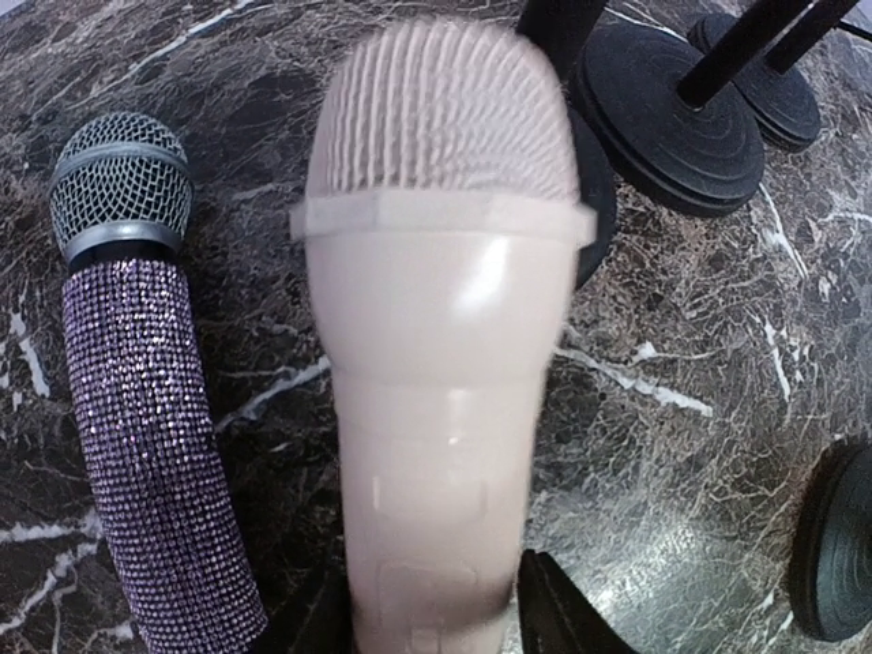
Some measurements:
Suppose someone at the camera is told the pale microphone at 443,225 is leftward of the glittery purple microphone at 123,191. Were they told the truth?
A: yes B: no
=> B: no
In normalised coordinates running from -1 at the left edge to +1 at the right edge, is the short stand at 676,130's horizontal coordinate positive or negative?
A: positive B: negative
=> A: positive
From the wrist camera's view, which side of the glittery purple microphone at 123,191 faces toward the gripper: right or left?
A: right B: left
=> A: right
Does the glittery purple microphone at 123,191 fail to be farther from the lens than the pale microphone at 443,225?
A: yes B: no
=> B: no
